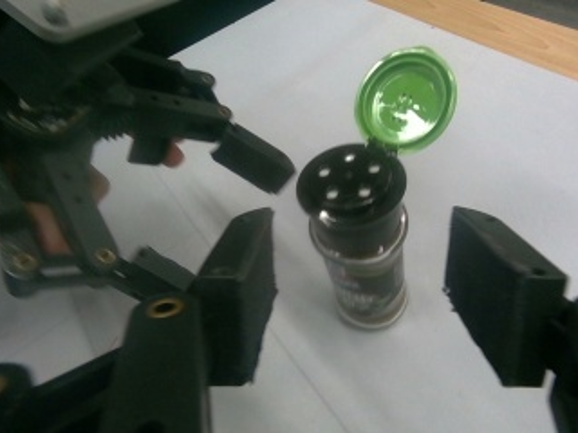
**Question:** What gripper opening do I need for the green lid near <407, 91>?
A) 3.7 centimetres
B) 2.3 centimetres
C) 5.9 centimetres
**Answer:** A

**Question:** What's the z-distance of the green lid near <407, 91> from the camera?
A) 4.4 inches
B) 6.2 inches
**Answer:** B

